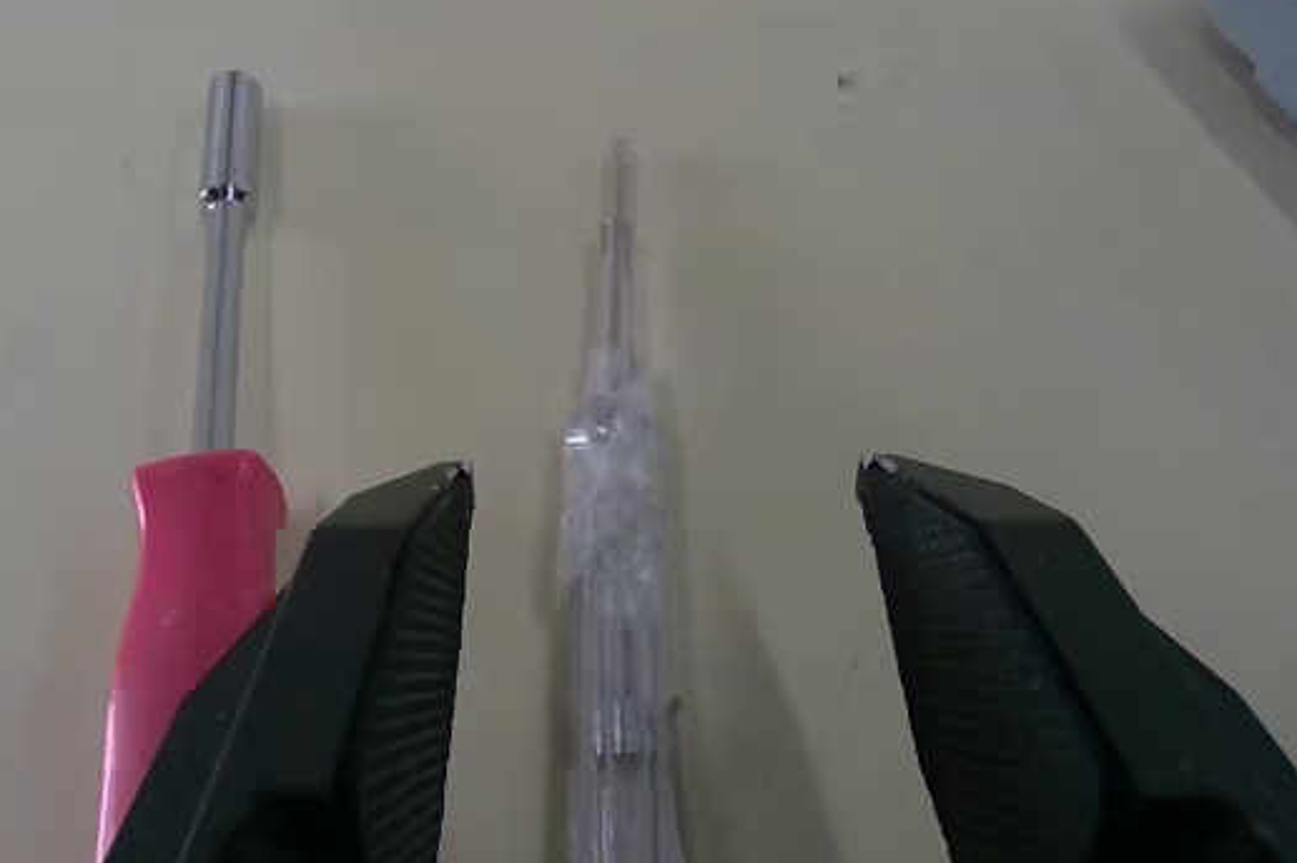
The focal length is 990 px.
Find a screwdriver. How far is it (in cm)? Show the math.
Position in the image: (209, 502)
Edge pixels: (147, 466), (277, 481)
Span in the image = sqrt((277 - 147)^2 + (481 - 466)^2) = 131 px
Actual span ≈ 1.6 cm
Distance = focal length * actual span / span in the image = 990 * 1.6 / 131 = 12.1 cm
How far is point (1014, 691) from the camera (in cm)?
6.8
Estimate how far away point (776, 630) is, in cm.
12.3
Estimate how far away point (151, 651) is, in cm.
11.1
